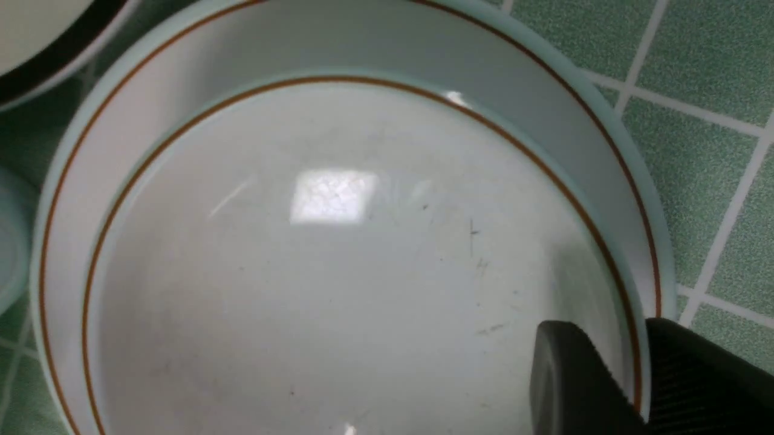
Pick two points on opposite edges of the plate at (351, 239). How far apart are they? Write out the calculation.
Real span ≈ 11.7 cm
Edges: (93, 254), (615, 253)
Apparent span = √((615 − 93)² + (254 − 253)²) = 522 px
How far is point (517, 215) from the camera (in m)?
0.126
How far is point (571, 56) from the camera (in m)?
0.153
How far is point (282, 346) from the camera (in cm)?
15.1
